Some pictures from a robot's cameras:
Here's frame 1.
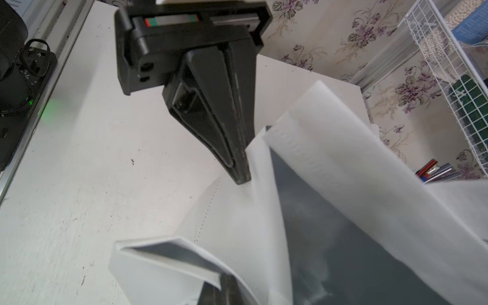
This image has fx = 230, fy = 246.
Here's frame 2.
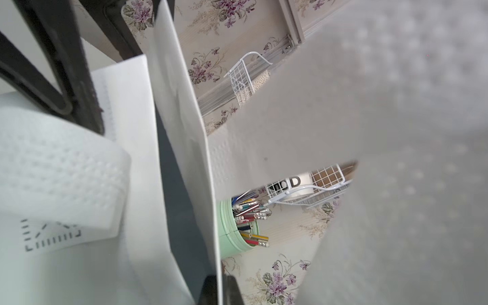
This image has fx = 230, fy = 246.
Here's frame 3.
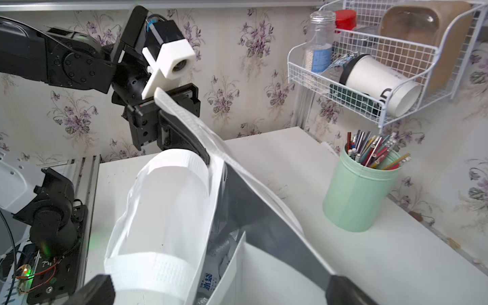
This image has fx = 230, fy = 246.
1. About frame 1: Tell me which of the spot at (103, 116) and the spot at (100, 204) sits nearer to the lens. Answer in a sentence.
Of the spot at (103, 116) and the spot at (100, 204), the camera is closer to the spot at (100, 204).
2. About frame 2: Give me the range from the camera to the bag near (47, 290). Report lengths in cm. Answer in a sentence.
The distance from the camera to the bag near (47, 290) comes out to 7.5 cm.
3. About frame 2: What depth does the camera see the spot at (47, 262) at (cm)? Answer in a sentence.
The camera is separated from the spot at (47, 262) by 7.7 cm.
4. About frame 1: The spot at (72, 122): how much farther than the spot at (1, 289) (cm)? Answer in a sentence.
The depth gap between the spot at (1, 289) and the farther spot at (72, 122) is 10.9 cm.
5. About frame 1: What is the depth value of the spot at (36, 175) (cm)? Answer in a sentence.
The z-distance from the camera to the spot at (36, 175) is 28.4 cm.
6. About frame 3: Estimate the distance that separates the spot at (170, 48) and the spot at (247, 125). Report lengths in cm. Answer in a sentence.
The Euclidean distance from the spot at (170, 48) to the spot at (247, 125) measures 64.8 cm.
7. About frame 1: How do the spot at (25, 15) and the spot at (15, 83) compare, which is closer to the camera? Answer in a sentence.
The nearer to the camera, of the spot at (25, 15) and the spot at (15, 83), is the spot at (15, 83).
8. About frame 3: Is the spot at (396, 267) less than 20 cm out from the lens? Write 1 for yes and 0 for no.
0
